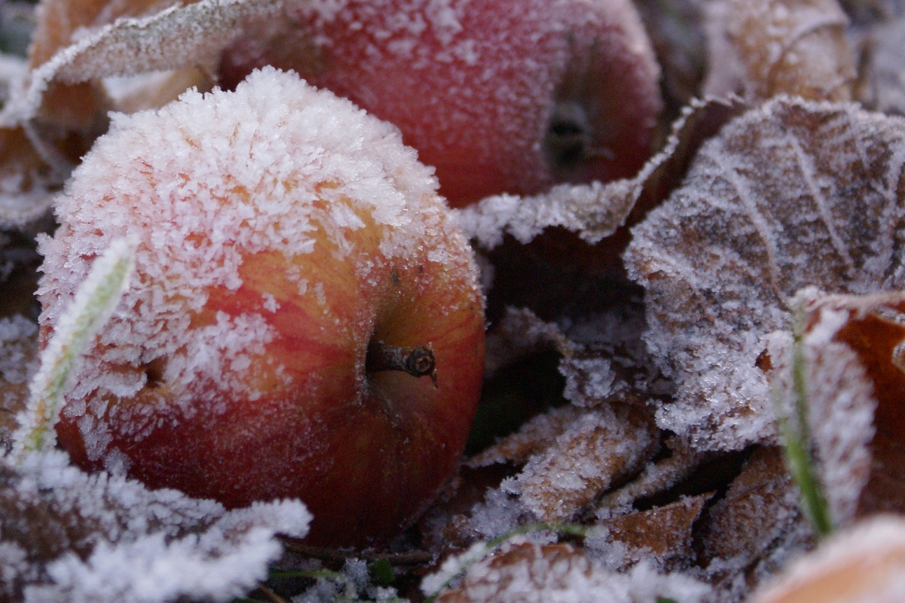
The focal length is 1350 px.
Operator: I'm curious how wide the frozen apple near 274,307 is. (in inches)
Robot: 2.7 in
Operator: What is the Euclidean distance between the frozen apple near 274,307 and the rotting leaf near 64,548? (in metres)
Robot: 0.042 m
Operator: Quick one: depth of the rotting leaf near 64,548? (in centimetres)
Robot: 17.6 cm
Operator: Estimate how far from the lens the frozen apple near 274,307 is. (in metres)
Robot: 0.183 m
